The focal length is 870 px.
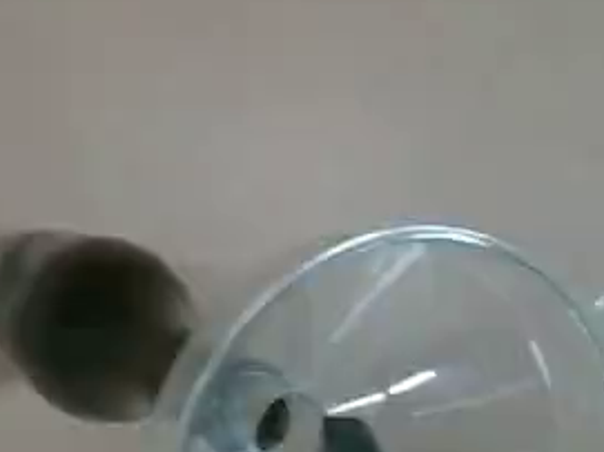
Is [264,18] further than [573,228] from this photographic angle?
No

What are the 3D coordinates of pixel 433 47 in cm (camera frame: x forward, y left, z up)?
(63.2, -9.1, 12.7)

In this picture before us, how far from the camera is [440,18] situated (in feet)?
2.079

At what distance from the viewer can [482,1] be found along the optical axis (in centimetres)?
65.0

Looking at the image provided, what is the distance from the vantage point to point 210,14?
1.824 ft

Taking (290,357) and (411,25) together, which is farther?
(411,25)

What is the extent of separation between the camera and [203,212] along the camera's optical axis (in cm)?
55.6

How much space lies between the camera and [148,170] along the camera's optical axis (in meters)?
0.539

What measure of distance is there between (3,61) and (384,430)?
0.998ft

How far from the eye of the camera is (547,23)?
675 millimetres

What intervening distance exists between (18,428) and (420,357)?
0.276 meters

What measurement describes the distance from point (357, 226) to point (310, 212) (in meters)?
0.036

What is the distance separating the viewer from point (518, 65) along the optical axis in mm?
664

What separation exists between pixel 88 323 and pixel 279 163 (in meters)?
0.248

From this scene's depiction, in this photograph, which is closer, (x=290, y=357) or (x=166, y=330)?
(x=290, y=357)

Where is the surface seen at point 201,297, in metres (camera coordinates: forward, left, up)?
(0.556, 0.065, -0.045)

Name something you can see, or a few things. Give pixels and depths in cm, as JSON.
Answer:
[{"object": "funnel", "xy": [408, 437], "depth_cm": 38.0}]

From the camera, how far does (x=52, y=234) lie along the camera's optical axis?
48.9cm
